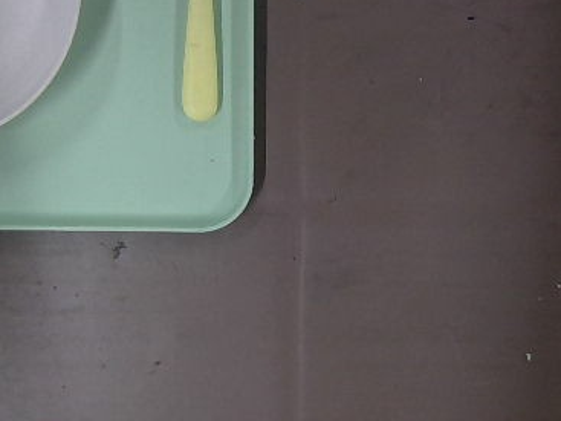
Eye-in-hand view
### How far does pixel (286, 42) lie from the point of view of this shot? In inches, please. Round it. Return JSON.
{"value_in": 18}

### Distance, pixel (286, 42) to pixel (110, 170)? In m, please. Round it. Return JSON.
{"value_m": 0.14}

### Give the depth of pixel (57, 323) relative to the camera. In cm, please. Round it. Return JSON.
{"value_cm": 47}

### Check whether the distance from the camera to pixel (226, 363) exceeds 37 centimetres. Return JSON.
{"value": true}

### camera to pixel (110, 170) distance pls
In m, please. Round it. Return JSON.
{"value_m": 0.46}

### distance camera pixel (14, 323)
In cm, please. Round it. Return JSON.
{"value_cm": 47}

